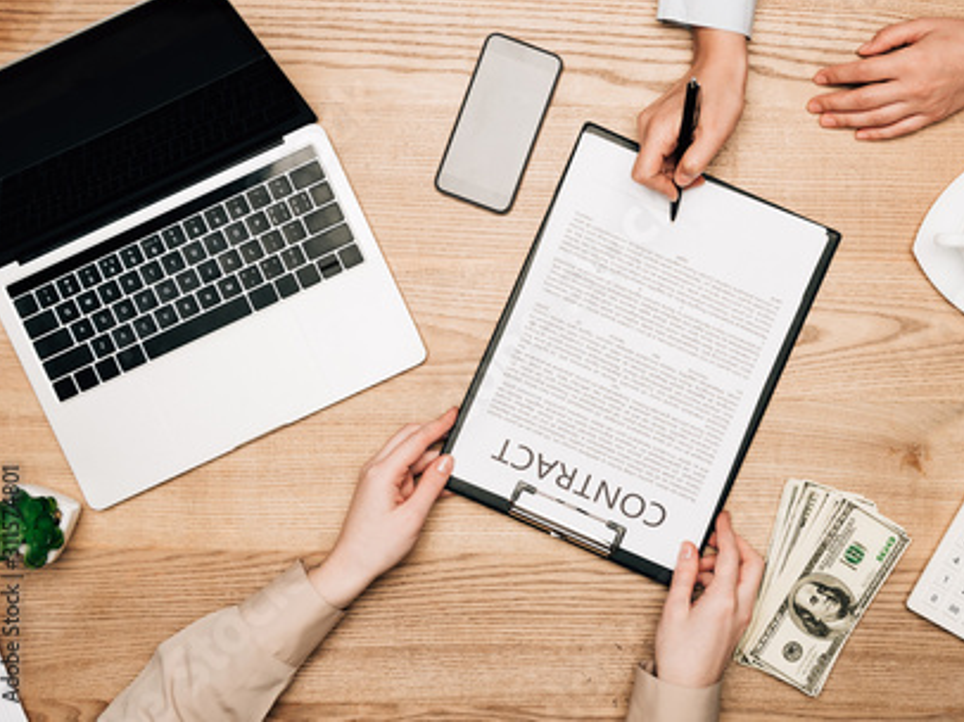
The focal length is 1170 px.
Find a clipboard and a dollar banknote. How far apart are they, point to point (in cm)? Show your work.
Clipboard: at (559, 495), depth ~ 92.7 cm
Dollar banknote: at (817, 583), depth ~ 93.8 cm
Gap across the image ~ 22.0 cm
Depth gap = 93.8 - 92.7 = 1.1 cm
Total distance = sqrt(gap across the image**2 + depth gap**2) = sqrt(22.0**2 + 1.1**2) = 22.0 cm
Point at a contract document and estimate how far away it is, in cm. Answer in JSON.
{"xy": [637, 357], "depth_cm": 92.7}
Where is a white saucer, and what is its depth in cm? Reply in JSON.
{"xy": [958, 217], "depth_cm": 93.0}
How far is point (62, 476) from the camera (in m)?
0.937
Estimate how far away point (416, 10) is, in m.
0.939
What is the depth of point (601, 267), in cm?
93.0
